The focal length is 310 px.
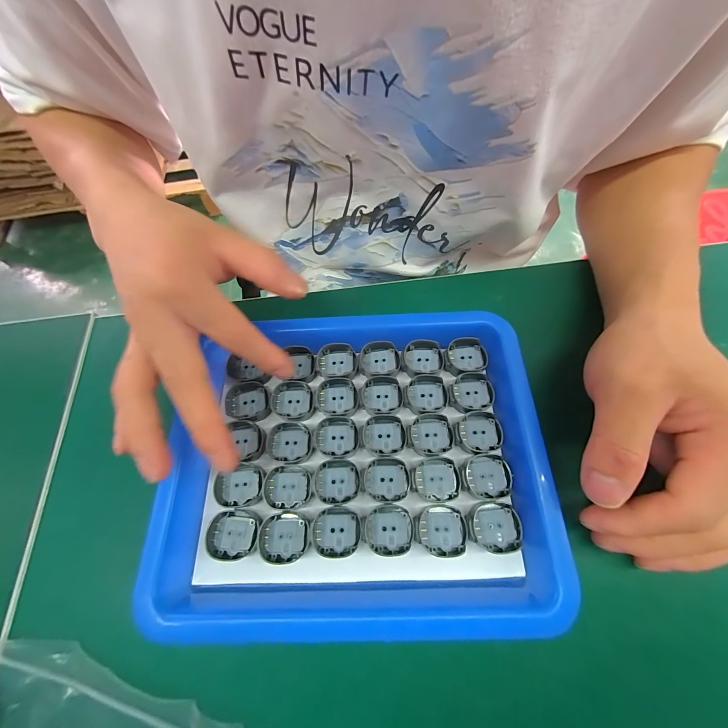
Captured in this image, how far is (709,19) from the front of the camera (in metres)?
0.141

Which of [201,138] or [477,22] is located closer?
[477,22]

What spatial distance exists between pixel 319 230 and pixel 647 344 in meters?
0.223

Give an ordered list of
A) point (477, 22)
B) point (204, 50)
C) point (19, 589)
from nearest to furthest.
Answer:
1. point (477, 22)
2. point (204, 50)
3. point (19, 589)

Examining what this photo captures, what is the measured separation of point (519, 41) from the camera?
133 millimetres

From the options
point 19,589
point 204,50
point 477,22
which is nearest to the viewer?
point 477,22

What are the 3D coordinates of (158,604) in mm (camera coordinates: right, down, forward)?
(-101, 118, 151)

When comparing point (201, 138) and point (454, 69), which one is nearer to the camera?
point (454, 69)

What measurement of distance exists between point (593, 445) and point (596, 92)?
18.8 centimetres

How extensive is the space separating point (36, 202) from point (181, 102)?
164.6 centimetres

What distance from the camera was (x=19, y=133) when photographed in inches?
45.06

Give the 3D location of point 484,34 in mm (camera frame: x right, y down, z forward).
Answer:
(51, -141, 131)

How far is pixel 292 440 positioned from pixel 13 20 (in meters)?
0.313

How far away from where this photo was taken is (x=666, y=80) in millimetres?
163

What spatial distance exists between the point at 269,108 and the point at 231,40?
0.104ft

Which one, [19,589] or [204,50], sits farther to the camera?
[19,589]

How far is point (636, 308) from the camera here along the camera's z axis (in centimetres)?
17.2

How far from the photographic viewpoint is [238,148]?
197mm

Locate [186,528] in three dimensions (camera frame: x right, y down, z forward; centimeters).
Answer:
(-10.2, 9.4, 17.7)

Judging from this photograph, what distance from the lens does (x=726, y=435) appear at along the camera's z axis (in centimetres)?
12.6

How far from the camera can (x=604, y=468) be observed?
0.143 meters

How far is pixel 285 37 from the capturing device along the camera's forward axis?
5.80 inches

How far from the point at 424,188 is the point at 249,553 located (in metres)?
0.250
